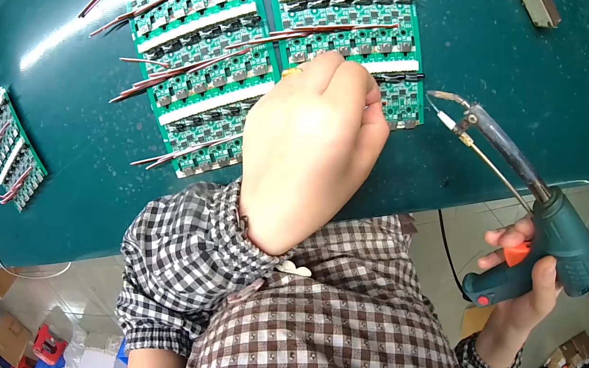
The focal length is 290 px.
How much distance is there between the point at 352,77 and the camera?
15.9 cm

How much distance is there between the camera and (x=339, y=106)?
0.147 meters

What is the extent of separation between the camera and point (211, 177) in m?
0.243

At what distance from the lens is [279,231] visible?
173mm

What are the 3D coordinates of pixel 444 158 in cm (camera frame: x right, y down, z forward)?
(13.5, -2.6, 23.7)

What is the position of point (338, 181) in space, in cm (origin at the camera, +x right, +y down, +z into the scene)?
(2.5, -0.1, 16.5)

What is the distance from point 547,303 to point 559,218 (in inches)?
2.97

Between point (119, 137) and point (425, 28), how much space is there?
10.70 inches

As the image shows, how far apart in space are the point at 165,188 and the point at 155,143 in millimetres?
43

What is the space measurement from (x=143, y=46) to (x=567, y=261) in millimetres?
350

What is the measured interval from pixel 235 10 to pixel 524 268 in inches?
11.81

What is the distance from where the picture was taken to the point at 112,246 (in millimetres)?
293

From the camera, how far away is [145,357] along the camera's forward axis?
198mm

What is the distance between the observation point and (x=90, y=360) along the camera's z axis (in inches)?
51.15

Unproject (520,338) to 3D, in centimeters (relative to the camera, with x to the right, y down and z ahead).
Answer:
(21.7, 14.5, 18.5)

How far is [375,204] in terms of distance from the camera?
26.1 centimetres

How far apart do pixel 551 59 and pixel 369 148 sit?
0.752ft

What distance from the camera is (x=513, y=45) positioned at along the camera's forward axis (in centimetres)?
18.3
